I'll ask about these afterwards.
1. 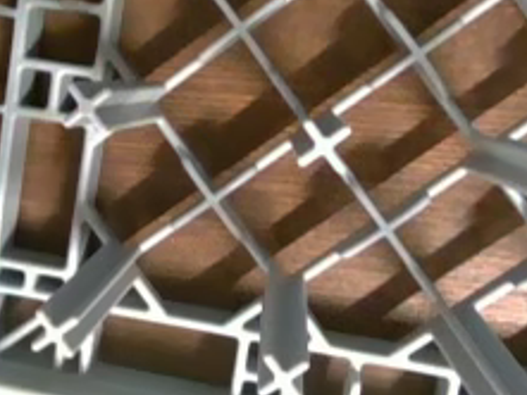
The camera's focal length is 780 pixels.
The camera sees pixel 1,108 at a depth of 9.4 in.
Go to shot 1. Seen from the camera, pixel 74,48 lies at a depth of 9.9 in.
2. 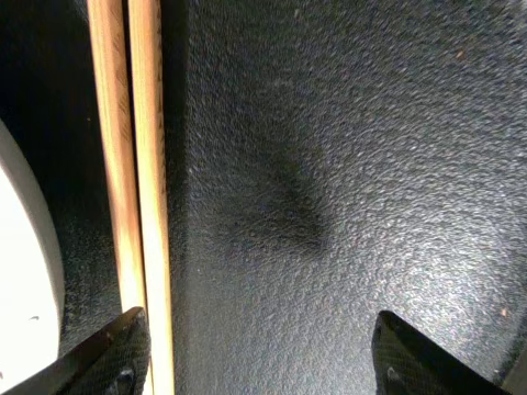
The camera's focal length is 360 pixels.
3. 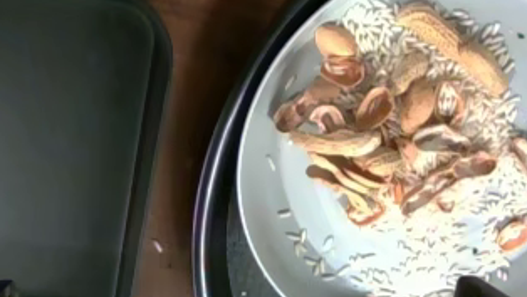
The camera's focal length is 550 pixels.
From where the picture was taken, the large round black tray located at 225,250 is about 10.1 in away.
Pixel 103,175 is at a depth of 9.6 in.
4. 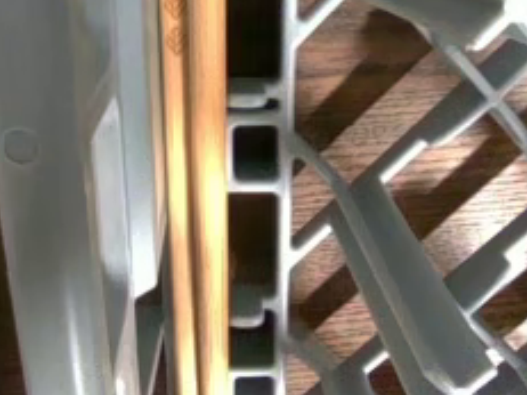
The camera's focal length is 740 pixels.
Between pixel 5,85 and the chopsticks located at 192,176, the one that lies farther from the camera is the chopsticks located at 192,176.
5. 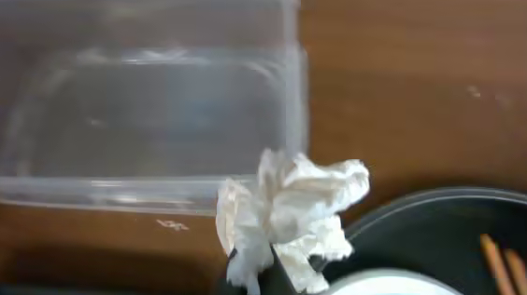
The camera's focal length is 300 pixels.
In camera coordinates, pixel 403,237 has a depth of 10.9 in.
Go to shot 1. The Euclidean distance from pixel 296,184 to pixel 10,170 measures 3.8 in.
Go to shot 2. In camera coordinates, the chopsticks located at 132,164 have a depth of 3.8 in.
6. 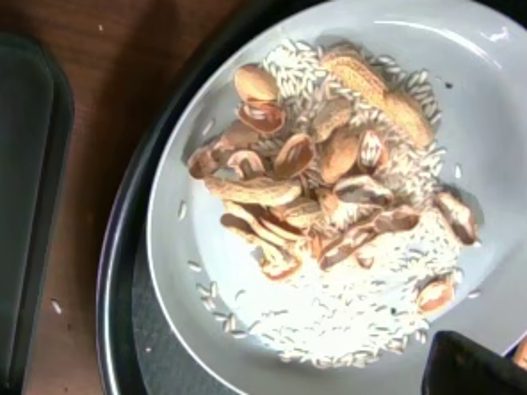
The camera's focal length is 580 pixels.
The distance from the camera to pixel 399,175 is 10.3 in.
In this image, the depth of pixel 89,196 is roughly 9.3 in.
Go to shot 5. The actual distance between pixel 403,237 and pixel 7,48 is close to 19.0 in.
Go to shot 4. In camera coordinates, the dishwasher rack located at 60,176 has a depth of 3.2 in.
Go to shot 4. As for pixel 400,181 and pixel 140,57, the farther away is pixel 400,181.
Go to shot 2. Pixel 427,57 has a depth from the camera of 3.6 in.
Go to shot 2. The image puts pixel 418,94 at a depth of 3.8 in.
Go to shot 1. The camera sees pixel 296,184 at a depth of 10.4 in.
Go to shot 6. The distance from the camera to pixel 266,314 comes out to 10.6 in.
